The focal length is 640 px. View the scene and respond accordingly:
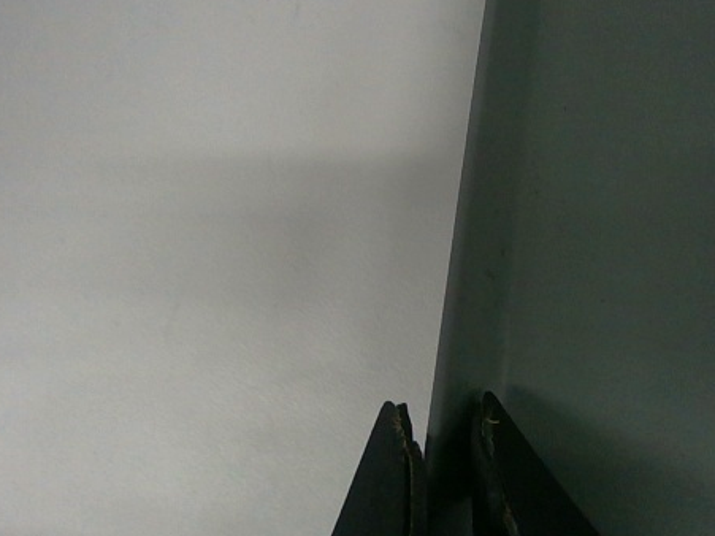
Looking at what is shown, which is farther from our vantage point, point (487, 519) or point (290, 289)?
point (290, 289)

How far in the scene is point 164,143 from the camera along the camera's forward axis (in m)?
0.151

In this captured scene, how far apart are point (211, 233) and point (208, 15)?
5.6 cm

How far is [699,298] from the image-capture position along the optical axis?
0.103m

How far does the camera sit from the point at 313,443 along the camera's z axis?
11.4 centimetres

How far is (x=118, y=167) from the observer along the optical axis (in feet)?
0.500

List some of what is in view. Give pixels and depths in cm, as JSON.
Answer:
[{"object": "checkout", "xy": [140, 205], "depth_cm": 14.8}, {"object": "tray", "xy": [677, 205], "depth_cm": 10.9}]

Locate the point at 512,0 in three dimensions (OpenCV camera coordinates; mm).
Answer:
(30, -51, 121)

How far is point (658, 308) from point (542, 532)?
2.01 inches

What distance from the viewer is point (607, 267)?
108 millimetres

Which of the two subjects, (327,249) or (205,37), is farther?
(205,37)

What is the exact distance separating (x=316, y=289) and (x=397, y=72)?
0.049 metres

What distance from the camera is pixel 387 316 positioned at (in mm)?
126

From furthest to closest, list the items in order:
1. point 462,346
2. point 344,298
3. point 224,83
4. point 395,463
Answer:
1. point 224,83
2. point 344,298
3. point 462,346
4. point 395,463

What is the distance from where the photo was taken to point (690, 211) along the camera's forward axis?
0.108 metres

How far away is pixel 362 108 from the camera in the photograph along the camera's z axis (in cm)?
13.7

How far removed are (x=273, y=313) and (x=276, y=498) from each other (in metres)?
0.037

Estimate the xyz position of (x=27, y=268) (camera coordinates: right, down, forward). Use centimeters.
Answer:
(-7.6, 0.0, 15.1)
